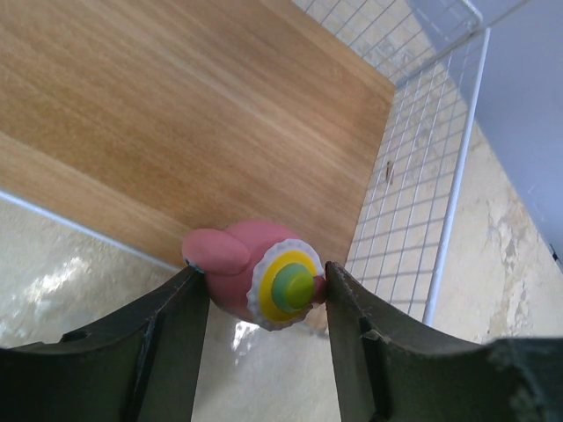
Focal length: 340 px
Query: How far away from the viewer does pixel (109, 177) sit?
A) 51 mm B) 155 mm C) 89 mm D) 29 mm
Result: B)
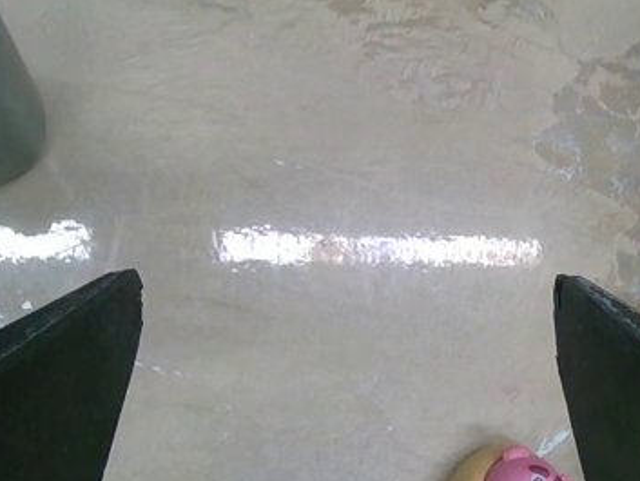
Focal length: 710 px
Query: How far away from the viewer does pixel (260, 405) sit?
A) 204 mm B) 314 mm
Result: B)
